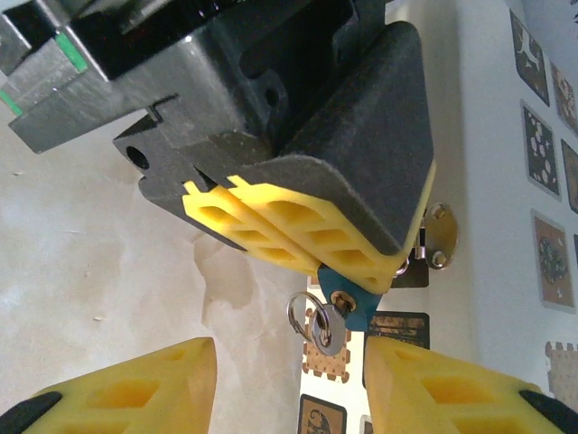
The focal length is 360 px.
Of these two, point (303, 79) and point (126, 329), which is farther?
point (126, 329)

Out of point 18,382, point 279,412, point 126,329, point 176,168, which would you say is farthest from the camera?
point 279,412

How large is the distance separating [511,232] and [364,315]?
7.6cm

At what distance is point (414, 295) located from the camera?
124 millimetres

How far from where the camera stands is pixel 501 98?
148mm

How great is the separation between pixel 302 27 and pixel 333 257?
0.05m

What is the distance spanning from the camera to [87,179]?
0.13m

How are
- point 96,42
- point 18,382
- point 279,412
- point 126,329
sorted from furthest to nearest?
point 279,412, point 126,329, point 18,382, point 96,42

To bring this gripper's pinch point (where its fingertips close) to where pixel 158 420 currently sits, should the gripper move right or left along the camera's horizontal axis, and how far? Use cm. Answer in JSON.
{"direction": "left", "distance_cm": 2.2}

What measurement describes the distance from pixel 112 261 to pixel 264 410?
0.09m

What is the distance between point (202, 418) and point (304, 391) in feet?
0.29

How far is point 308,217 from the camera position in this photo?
0.07 meters

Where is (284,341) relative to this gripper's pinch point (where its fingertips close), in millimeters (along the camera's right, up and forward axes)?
(-3, -23, 78)

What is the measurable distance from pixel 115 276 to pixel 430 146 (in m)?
0.12

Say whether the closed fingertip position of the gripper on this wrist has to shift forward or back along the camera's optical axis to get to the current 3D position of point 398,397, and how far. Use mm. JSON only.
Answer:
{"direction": "back", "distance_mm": 24}

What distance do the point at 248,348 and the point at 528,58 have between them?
19.5 centimetres

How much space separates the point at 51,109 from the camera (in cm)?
6.8

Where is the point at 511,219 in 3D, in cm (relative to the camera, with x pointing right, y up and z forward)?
(8.6, 0.1, 13.6)

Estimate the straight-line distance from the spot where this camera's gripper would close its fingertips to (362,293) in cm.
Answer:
2.6

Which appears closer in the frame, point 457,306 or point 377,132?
point 377,132

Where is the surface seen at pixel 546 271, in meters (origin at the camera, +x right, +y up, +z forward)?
(0.107, -0.021, 0.147)

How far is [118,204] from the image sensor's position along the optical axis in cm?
13.9

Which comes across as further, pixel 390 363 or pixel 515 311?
pixel 515 311

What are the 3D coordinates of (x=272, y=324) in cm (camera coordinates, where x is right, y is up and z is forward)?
(-0.8, -4.9, 16.9)

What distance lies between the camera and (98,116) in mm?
63

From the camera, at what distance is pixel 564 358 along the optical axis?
0.14 metres

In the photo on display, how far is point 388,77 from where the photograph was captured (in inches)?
2.77
